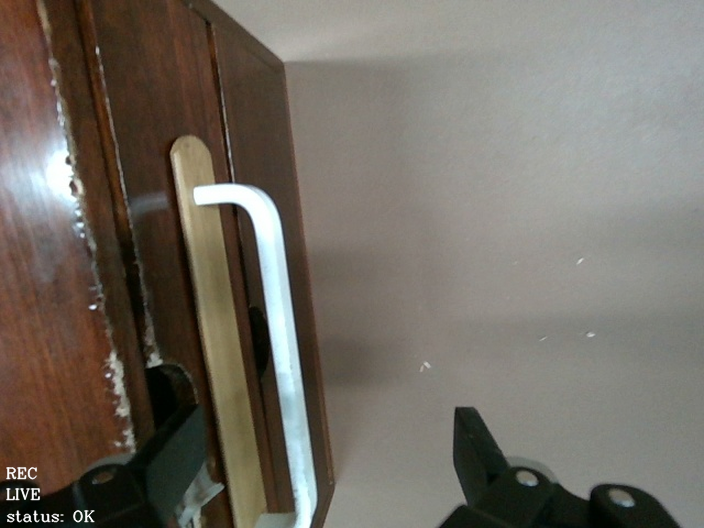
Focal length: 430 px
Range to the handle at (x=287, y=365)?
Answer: 17.9 cm.
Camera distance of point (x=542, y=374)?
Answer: 31.8 cm.
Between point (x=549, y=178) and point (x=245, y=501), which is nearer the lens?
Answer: Point (x=245, y=501).
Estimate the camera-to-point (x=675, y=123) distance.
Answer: 27.3 cm.
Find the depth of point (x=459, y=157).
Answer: 30.1 cm.
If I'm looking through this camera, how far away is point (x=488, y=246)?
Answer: 30.8 cm.
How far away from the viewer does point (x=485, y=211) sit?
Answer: 30.4 cm.
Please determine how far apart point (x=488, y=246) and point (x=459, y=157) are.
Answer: 6.7 cm.
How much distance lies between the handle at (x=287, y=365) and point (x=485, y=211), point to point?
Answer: 19.2 cm.
